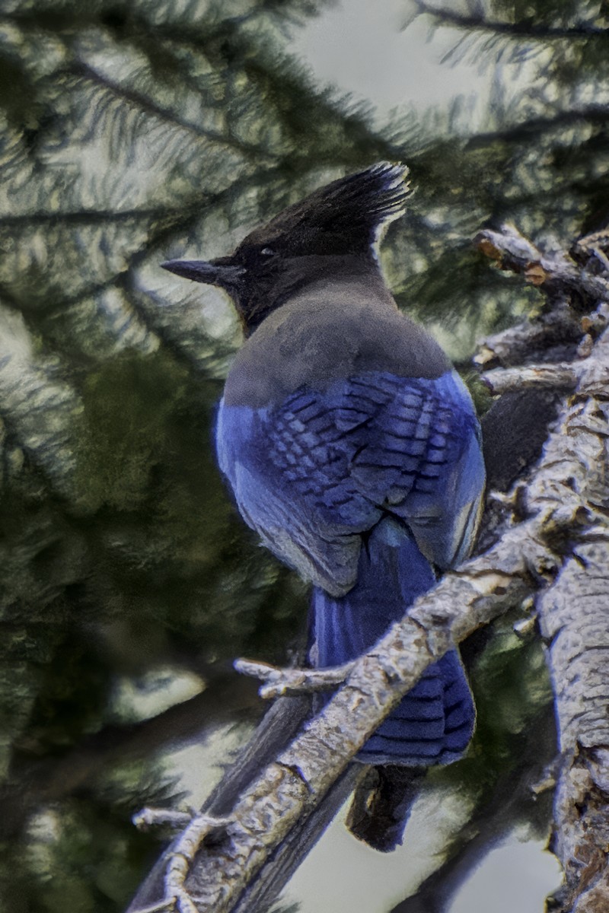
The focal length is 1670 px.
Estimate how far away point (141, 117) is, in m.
0.84
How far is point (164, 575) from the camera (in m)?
0.83
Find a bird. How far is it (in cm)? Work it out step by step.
Position in the image: (349, 441)
Endpoints: (300, 205), (398, 841)
Apparent size = sqrt((398 - 300)**2 + (841 - 205)**2) = 644 px
Actual size ~ 28.5 cm
Distance = focal length * actual size / apparent size = 1670 * 28.5 / 644 = 73.9 cm
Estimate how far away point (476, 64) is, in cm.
85.0
